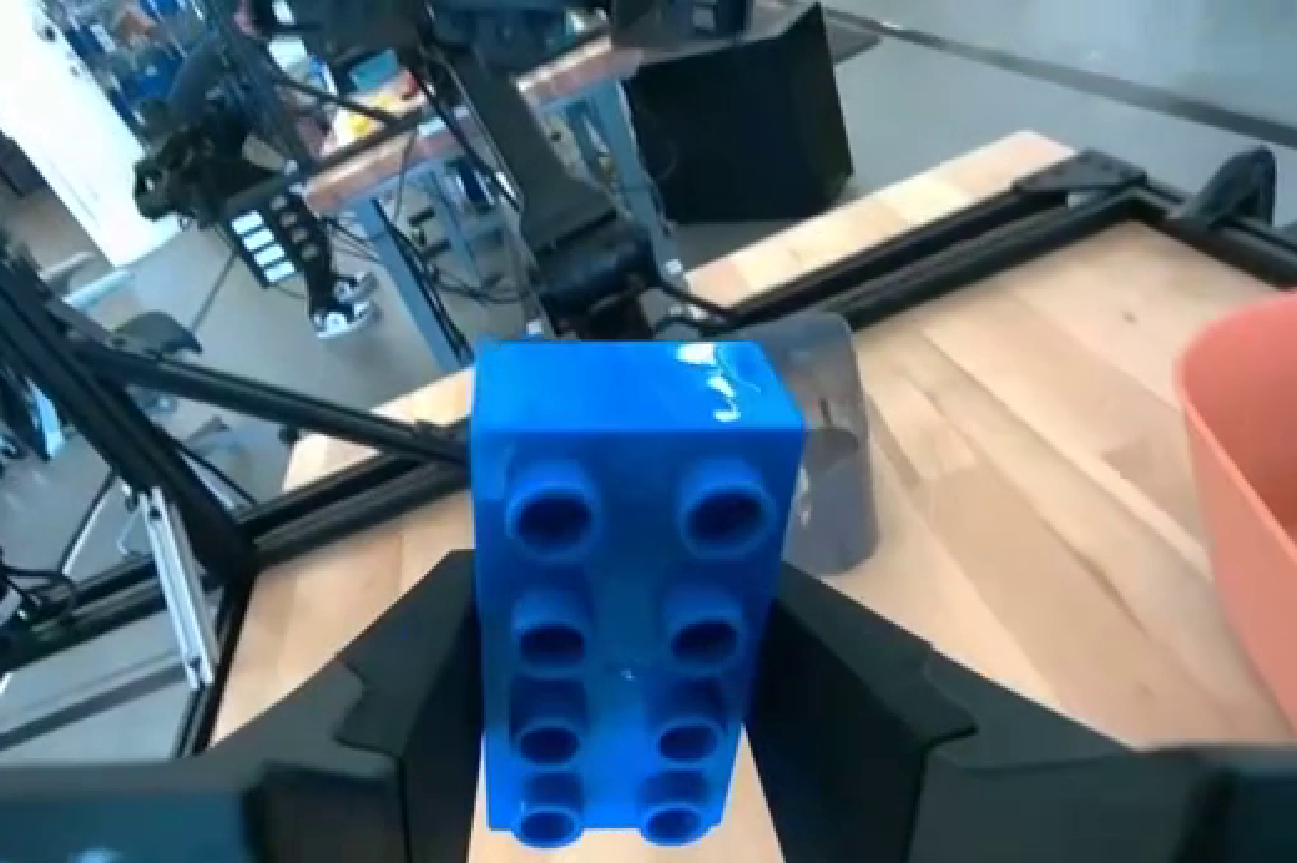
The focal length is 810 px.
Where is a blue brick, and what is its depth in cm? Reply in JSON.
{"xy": [637, 437], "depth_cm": 7.4}
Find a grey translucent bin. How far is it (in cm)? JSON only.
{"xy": [831, 537], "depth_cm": 41.0}
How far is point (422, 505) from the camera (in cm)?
62.7
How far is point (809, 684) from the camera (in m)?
0.08
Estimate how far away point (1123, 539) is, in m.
0.37
